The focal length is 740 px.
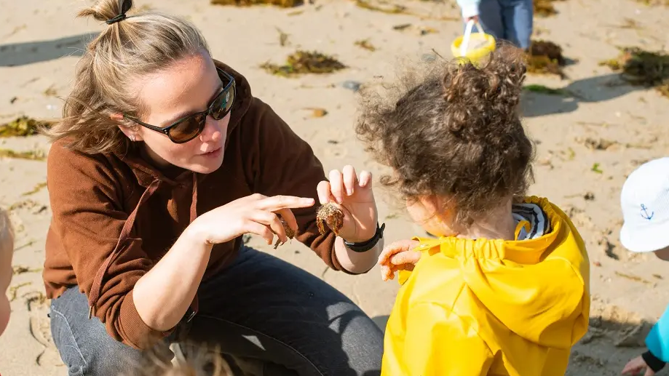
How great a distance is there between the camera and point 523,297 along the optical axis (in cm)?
184

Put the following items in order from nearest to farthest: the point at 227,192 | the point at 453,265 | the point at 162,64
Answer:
the point at 453,265 → the point at 162,64 → the point at 227,192

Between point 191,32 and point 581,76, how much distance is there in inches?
169

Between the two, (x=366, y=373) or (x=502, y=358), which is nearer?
(x=502, y=358)

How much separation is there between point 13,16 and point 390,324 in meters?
5.97

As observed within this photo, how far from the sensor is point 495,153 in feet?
6.28

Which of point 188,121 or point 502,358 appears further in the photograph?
point 188,121

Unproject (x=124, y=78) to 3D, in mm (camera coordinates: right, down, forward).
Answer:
(-643, -335, 2277)

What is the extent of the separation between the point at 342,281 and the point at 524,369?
183cm

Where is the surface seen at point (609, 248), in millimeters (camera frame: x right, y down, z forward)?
(1446, 319, 3948)

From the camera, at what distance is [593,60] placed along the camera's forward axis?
6150 millimetres

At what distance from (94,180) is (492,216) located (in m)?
1.27

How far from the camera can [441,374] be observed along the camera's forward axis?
1859 millimetres

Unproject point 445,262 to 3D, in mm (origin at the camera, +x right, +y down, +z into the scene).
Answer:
(288, 194, 1932)

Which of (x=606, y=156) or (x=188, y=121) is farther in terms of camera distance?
(x=606, y=156)

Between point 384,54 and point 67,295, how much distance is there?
395 cm

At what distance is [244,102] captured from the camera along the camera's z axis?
101 inches

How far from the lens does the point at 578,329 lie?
2.03m

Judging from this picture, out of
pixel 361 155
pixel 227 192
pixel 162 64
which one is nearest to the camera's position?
pixel 162 64

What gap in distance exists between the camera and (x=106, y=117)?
7.66 feet

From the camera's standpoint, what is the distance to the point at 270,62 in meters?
5.87

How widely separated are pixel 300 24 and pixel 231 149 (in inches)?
162

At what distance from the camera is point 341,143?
15.8 feet
